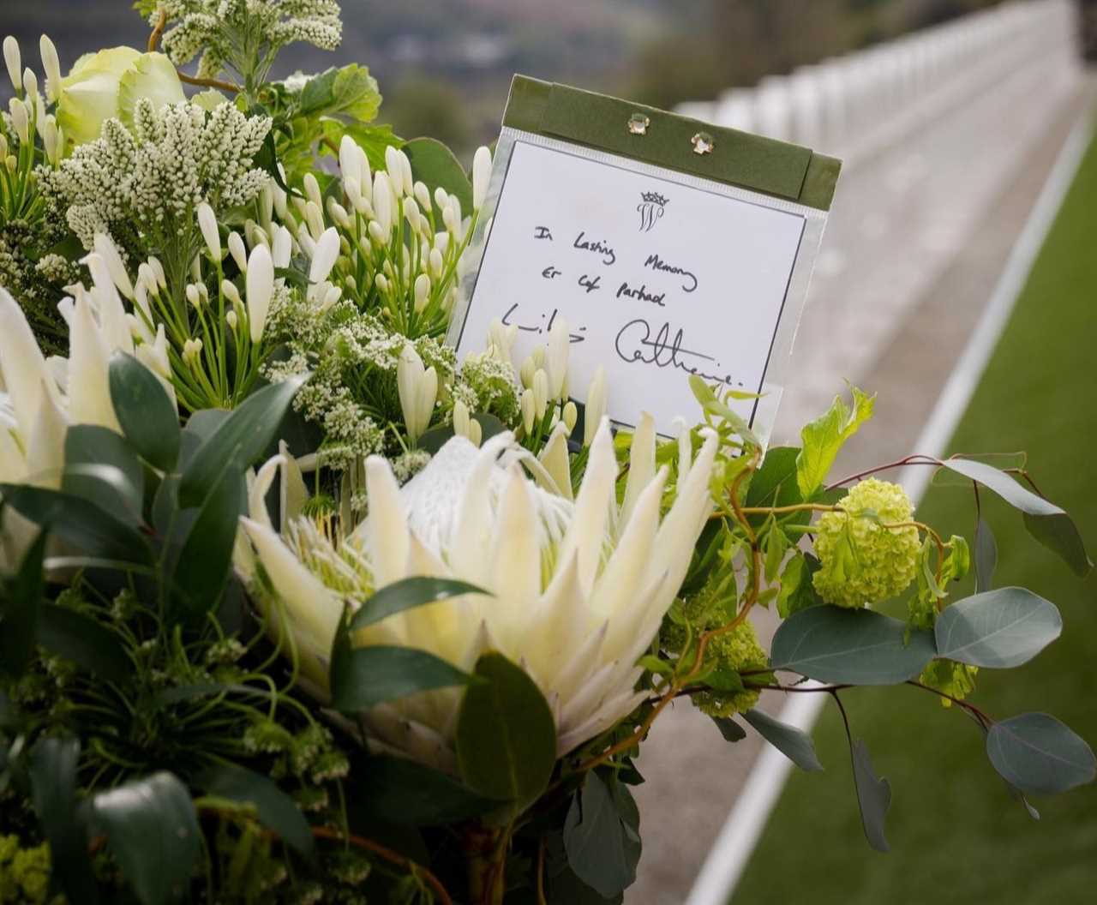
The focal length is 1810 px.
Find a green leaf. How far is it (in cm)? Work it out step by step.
Location: (851, 646)
Edges: (775, 639), (932, 653)
Apparent size = sqrt((932 - 775)**2 + (653 - 639)**2) = 158 px
Actual size ~ 6.2 cm
Depth = focal length * actual size / apparent size = 1810 * 6.2 / 158 = 71.0 cm
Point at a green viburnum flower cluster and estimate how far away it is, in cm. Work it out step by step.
Location: (866, 545)
Edges: (843, 606), (890, 482)
Apparent size = sqrt((890 - 843)**2 + (606 - 482)**2) = 133 px
Actual size ~ 5.0 cm
Depth = focal length * actual size / apparent size = 1810 * 5.0 / 133 = 68.0 cm
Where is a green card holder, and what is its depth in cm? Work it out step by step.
Location: (674, 141)
Edges: (509, 98), (835, 184)
Apparent size = sqrt((835 - 509)**2 + (184 - 98)**2) = 337 px
Actual size ~ 15.2 cm
Depth = focal length * actual size / apparent size = 1810 * 15.2 / 337 = 81.6 cm
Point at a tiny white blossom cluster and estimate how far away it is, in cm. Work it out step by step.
Location: (160, 169)
Edges: (53, 200), (266, 136)
Apparent size = sqrt((266 - 53)**2 + (200 - 136)**2) = 222 px
Actual size ~ 8.9 cm
Depth = focal length * actual size / apparent size = 1810 * 8.9 / 222 = 72.6 cm
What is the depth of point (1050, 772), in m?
0.704
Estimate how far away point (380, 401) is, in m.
0.746
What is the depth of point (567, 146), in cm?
82.7
